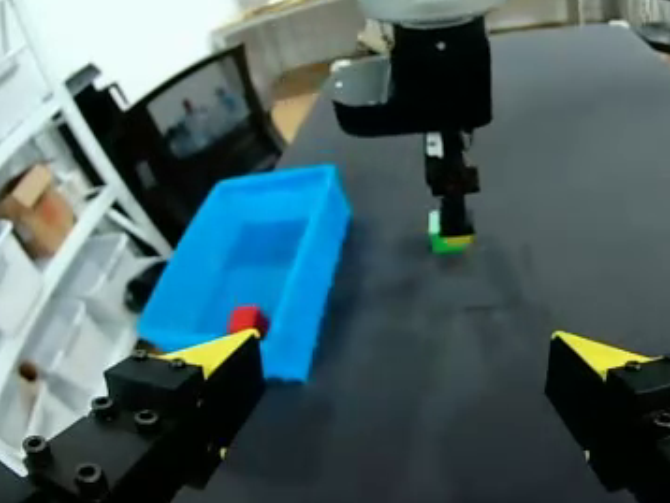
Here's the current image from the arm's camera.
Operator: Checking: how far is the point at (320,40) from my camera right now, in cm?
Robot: ~290.5 cm
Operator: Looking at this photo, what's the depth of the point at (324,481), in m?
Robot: ~0.268 m
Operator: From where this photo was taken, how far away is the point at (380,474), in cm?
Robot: ~25.9 cm
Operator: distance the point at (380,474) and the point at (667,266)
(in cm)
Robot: ~30.0 cm
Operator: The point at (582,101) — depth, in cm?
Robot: ~46.5 cm
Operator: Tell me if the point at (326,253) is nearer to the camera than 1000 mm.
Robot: Yes
